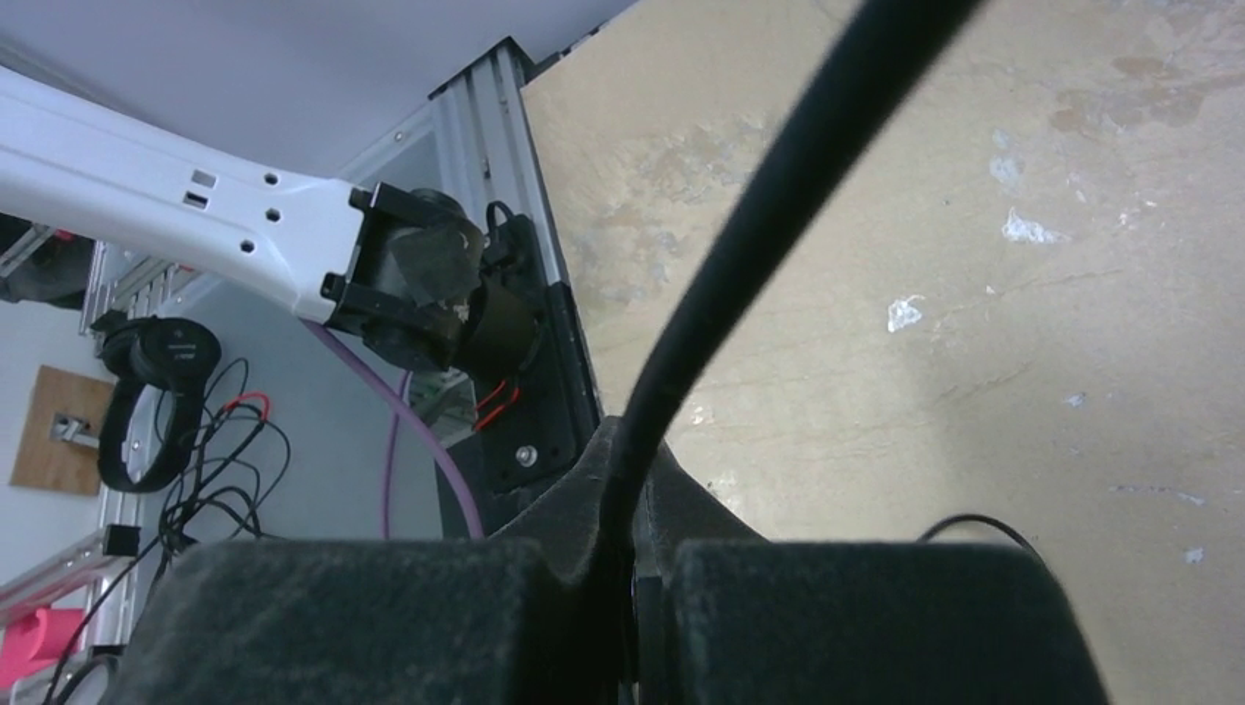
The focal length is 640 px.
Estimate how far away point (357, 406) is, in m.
0.509
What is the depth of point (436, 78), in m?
0.583
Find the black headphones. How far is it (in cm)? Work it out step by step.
Location: (162, 351)
Edges: (158, 490), (161, 319)
Size in pixels = √((161 − 158)² + (490 − 319)²) = 171 px
Actual size ≈ 16.0 cm
Distance = focal length × actual size ÷ size in pixels = 640 × 16.0 ÷ 171 = 59.9 cm
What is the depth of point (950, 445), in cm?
30.0
